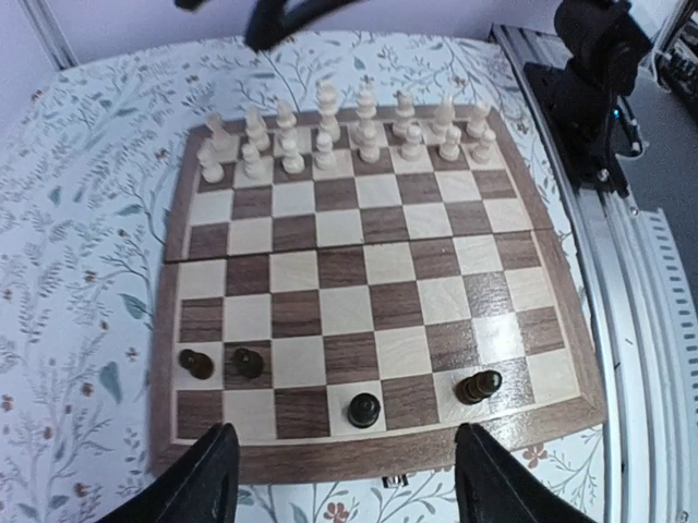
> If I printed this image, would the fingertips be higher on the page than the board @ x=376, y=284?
no
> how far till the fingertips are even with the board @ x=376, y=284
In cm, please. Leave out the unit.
13.8
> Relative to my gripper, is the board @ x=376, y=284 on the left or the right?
right
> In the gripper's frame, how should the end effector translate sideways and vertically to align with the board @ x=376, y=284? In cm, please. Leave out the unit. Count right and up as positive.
(1.8, -2.8)
